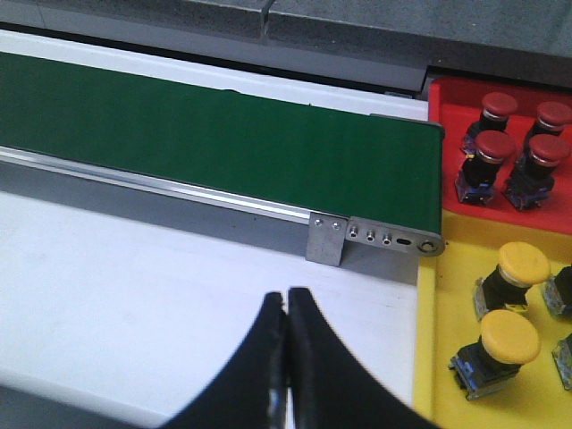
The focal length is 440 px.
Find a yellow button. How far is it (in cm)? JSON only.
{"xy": [509, 337], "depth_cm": 29.3}
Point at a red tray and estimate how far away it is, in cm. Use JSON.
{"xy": [456, 97], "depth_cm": 59.8}
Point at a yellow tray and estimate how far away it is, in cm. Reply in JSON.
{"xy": [534, 401], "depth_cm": 34.0}
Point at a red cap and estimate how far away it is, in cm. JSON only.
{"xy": [499, 103], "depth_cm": 47.7}
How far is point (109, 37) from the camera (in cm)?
68.5
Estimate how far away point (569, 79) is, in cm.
53.6
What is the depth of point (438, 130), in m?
0.455
